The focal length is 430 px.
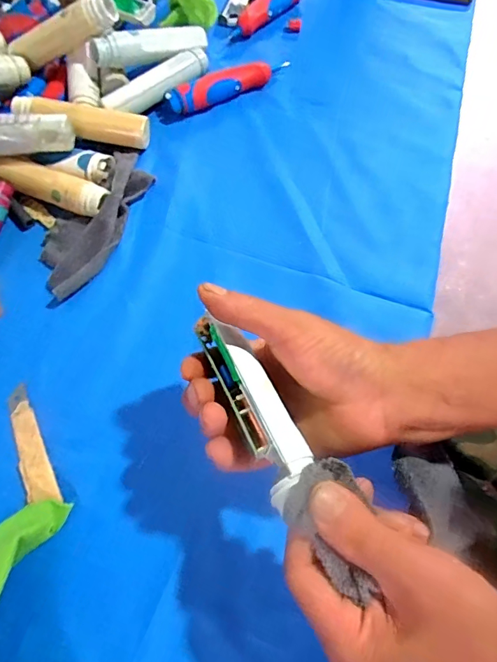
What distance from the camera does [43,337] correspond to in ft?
1.289

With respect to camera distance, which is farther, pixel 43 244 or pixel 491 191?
pixel 491 191

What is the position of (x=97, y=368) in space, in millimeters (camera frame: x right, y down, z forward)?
(-135, 33, 384)

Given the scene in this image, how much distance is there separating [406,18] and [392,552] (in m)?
0.620

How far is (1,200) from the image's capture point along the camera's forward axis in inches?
17.20

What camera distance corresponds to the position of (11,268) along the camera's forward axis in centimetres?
43.2

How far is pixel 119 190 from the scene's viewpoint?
17.08 inches

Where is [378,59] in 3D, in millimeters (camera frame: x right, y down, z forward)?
(158, -332, 522)

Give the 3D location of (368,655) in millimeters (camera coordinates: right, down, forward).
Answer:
(55, 148, 195)

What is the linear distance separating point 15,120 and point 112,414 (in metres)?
0.308

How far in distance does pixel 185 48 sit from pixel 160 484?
49.2cm

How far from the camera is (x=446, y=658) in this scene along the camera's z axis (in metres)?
0.190

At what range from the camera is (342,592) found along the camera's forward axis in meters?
0.207

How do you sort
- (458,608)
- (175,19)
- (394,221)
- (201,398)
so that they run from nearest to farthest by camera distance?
(458,608)
(201,398)
(394,221)
(175,19)

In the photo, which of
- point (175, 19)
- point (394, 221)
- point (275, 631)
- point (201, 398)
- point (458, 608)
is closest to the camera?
point (458, 608)

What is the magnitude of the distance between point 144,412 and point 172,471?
0.057 meters

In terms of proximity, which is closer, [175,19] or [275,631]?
[275,631]

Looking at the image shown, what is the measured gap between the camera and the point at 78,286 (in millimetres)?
405

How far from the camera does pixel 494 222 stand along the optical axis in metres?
1.143

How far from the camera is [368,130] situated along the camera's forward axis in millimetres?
473

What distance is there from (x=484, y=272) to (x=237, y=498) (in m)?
1.006

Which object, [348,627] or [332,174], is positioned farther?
[332,174]

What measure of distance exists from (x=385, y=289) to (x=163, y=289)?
21.0cm
